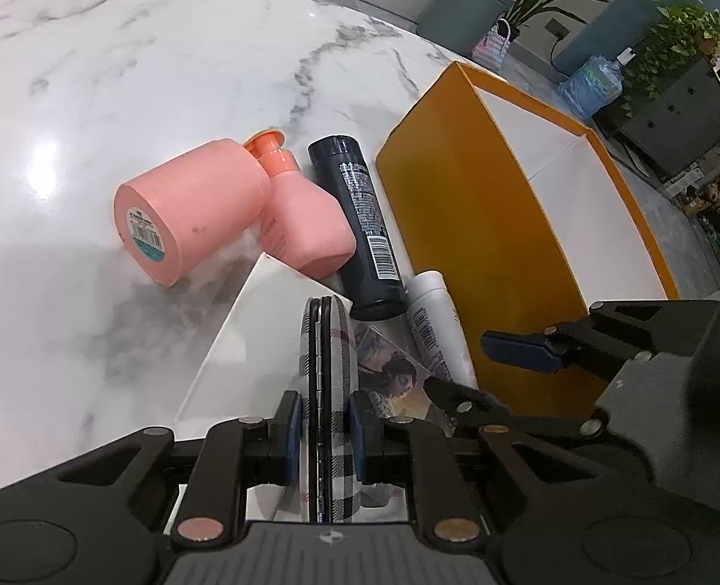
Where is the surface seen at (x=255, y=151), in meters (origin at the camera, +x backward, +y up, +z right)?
(-0.266, 0.091, -0.066)

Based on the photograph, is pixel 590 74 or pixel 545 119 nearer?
pixel 545 119

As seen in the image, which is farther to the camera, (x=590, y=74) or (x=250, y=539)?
(x=590, y=74)

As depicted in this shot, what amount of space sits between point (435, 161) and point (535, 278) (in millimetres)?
119

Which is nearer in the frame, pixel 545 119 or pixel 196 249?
pixel 196 249

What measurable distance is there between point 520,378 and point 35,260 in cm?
28.3

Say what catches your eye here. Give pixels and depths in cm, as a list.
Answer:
- dark blue bottle [367,224]: 27.8 cm
- smaller pink pump bottle [302,224]: 23.8 cm
- thin plaid-patterned case [327,376]: 14.3 cm
- orange box [469,212]: 27.7 cm
- white box [252,341]: 20.5 cm
- marble table [36,101]: 22.4 cm

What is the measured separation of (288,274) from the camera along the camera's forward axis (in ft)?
0.762

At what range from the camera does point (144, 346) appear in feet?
0.672

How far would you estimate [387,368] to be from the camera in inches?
9.66

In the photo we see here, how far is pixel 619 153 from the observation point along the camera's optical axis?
2510mm

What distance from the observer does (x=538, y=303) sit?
0.233m

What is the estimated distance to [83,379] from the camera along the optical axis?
181 millimetres

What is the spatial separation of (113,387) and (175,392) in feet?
0.107

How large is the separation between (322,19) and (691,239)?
12.317 ft

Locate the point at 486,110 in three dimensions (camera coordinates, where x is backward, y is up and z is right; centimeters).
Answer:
(-26.0, 11.8, 8.4)

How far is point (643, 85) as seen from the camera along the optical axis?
6.905 feet

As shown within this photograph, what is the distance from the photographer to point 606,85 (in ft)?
6.861
